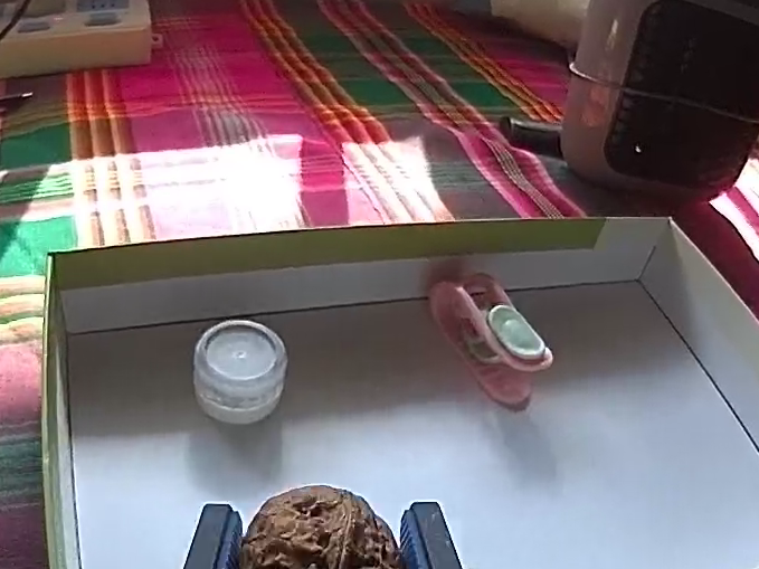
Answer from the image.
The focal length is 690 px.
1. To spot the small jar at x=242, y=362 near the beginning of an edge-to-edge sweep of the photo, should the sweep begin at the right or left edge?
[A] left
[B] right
A
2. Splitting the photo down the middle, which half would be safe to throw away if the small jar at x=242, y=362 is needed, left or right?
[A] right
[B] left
A
